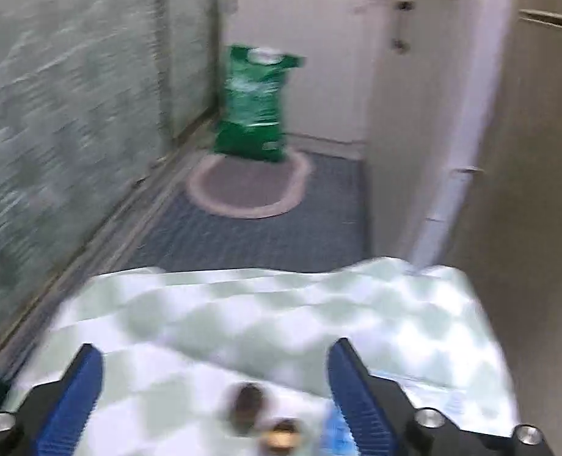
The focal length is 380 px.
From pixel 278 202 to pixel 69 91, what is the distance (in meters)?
0.730

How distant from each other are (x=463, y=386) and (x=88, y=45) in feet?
2.467

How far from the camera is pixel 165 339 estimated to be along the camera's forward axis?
20.5 centimetres

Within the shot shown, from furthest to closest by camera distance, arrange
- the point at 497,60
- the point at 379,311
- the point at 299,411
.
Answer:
the point at 497,60 → the point at 379,311 → the point at 299,411

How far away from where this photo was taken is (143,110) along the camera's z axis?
0.869 meters

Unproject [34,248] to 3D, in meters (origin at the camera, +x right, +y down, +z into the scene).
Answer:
(-0.429, 0.034, 0.554)

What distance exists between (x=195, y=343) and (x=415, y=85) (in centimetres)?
66.5

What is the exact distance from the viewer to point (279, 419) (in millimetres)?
171

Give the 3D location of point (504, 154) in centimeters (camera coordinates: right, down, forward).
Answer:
(29.1, -9.5, 41.4)

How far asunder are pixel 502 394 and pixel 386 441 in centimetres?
17.1

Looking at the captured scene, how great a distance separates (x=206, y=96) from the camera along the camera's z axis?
1400 mm

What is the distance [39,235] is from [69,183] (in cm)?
12.2

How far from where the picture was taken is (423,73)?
622mm

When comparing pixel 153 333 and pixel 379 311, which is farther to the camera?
pixel 379 311

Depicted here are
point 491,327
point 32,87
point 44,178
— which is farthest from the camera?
point 44,178

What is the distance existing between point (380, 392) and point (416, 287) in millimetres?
196

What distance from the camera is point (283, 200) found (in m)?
1.193

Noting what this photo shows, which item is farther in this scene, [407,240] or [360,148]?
[360,148]

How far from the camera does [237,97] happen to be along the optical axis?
131.1 centimetres

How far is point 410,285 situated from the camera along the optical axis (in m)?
0.265

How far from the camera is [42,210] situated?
55.9cm

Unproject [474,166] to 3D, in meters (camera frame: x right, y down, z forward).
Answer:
(0.301, -0.094, 0.518)

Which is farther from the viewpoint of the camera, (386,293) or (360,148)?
(360,148)
